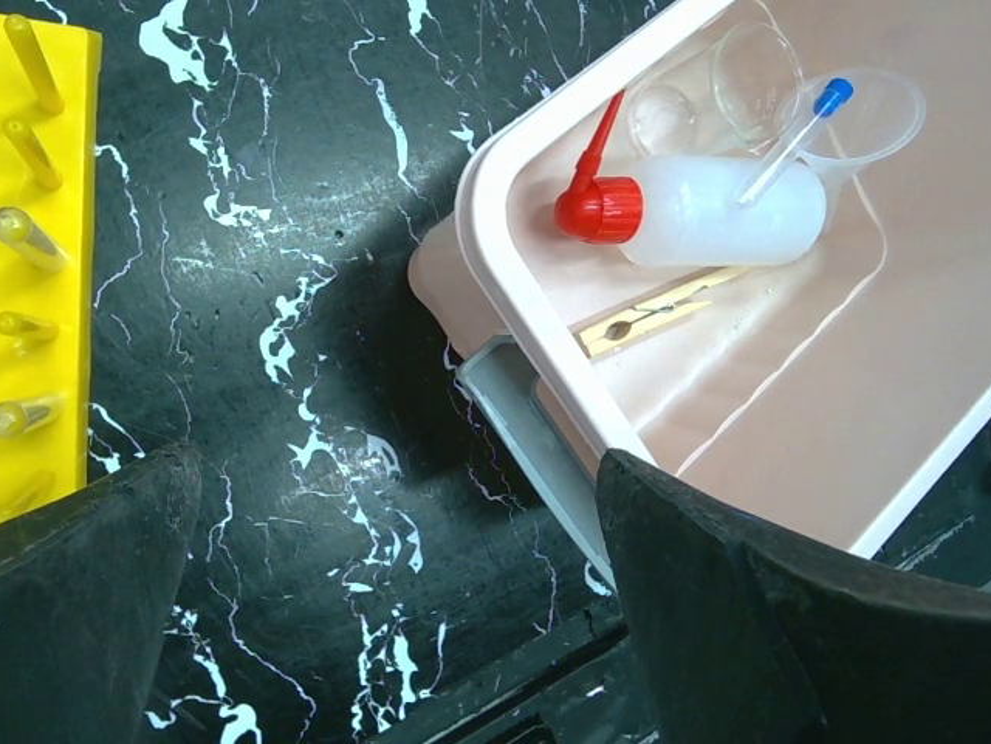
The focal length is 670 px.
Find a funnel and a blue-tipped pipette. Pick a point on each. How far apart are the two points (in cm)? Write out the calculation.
Funnel: at (875, 124), depth ~ 35.3 cm
Blue-tipped pipette: at (802, 130), depth ~ 34.5 cm
Gap across the image ~ 4.4 cm
Depth gap = 35.3 - 34.5 = 0.8 cm
Total distance = sqrt(gap across the image**2 + depth gap**2) = sqrt(4.4**2 + 0.8**2) = 4.5 cm
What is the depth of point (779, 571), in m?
0.078
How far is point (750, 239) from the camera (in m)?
0.352
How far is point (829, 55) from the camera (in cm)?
35.2
